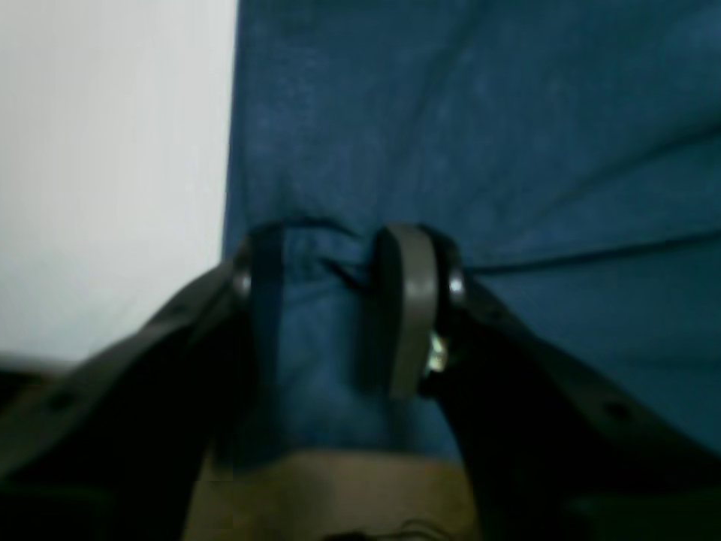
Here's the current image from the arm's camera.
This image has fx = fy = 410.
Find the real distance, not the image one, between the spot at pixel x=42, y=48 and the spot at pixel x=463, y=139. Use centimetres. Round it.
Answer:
It's about 13 cm.
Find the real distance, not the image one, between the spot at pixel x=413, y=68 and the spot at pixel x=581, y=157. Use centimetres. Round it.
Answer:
It's about 6 cm.
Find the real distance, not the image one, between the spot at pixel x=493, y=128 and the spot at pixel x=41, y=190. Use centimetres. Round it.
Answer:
It's about 14 cm.
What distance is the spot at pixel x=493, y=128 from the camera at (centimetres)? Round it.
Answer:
13 cm from the camera.
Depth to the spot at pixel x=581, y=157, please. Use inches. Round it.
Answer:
Estimated at 5 in.
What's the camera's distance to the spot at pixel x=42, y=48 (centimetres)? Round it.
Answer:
About 11 cm from the camera.
